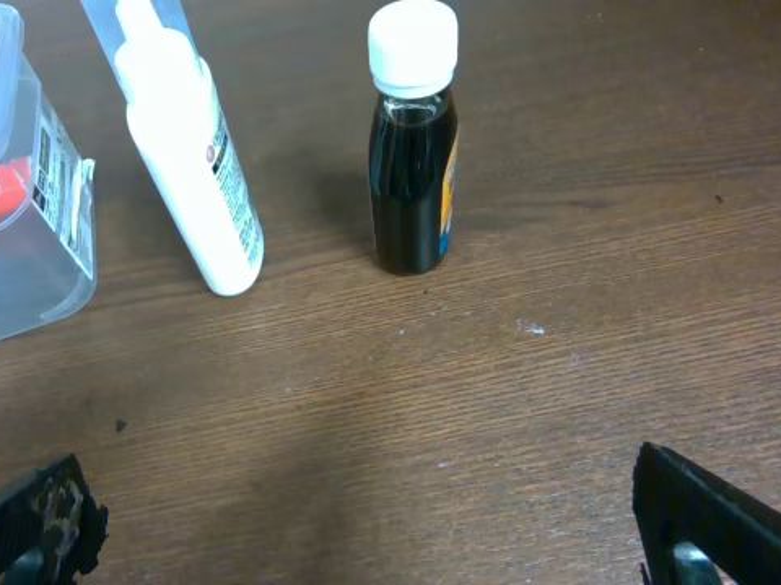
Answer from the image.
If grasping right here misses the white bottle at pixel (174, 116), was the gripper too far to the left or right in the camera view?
right
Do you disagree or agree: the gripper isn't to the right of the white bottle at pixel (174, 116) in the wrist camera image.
disagree
